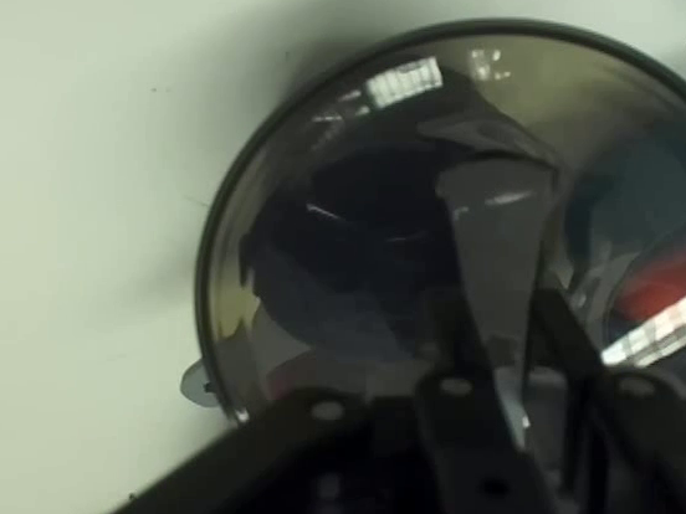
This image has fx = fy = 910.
The distance from the camera to the point at column 449, row 456 comes out to 106 mm.
The camera depth at the point at column 124, row 390 is 502 mm.
In this image, the depth of the point at column 569, row 397 is roughly 138 mm.
Along the camera's viewing axis, the point at column 21, row 283 is 452 mm out.
Measured in 3D, the distance from the point at column 88, row 379 to the point at column 124, row 390 is 21 mm.
